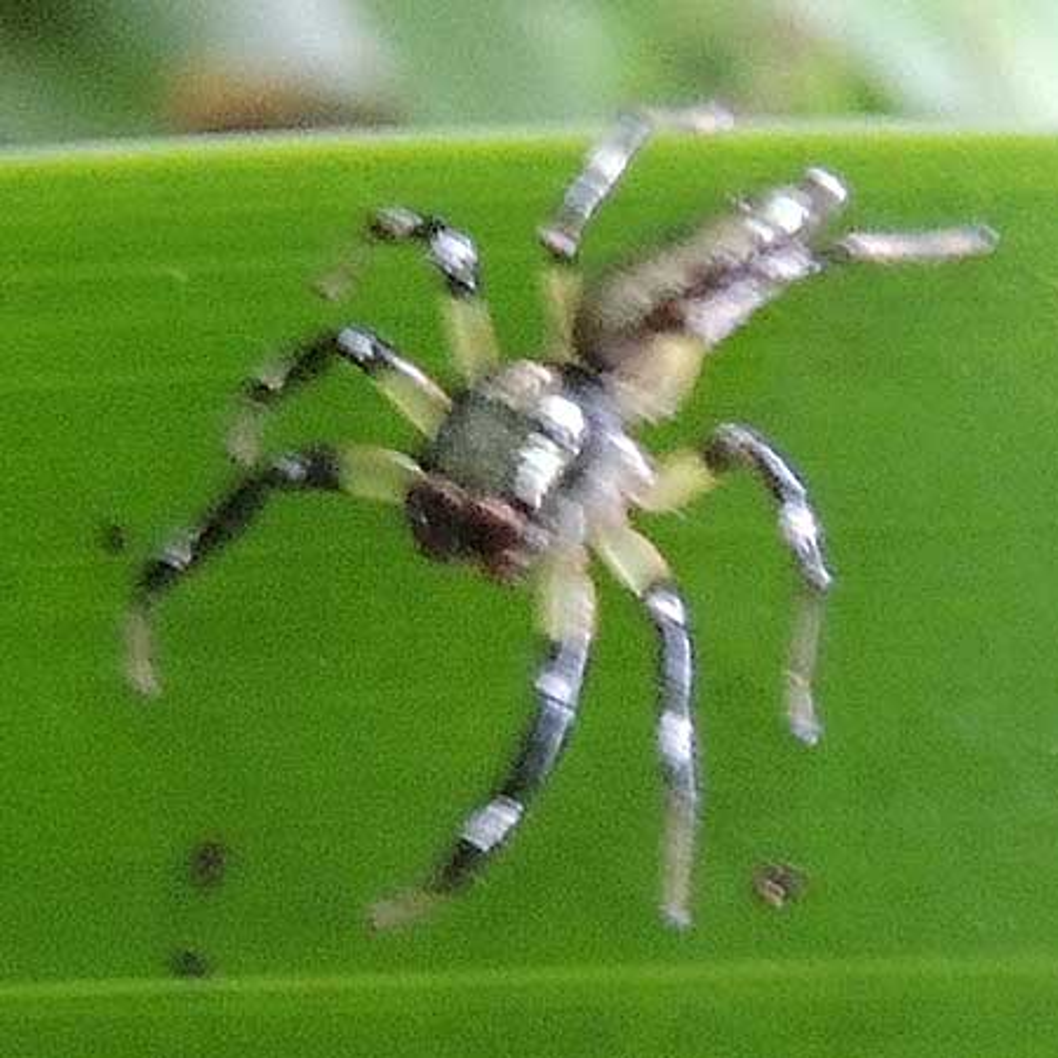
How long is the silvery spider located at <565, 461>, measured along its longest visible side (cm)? 1.4
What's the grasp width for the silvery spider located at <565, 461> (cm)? 1.0
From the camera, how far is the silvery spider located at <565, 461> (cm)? 5.8
